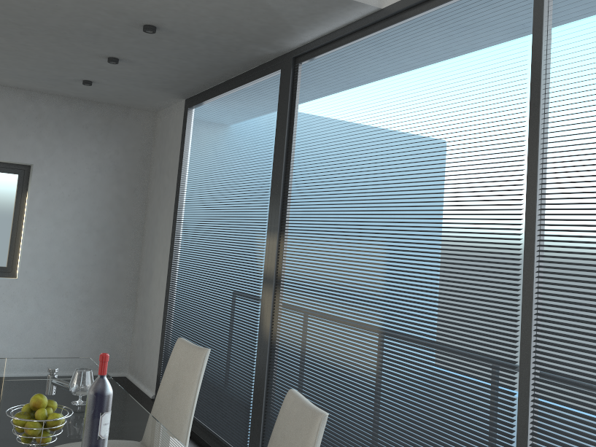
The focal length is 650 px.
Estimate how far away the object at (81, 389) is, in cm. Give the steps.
Edges: (86, 368), (73, 405)
Physical span ~ 15.8 cm
Span in pixels = sqrt((86 - 73)**2 + (405 - 368)**2) = 39 px
Depth = focal length * physical span / span in pixels = 650 * 15.8 / 39 = 263.3 cm
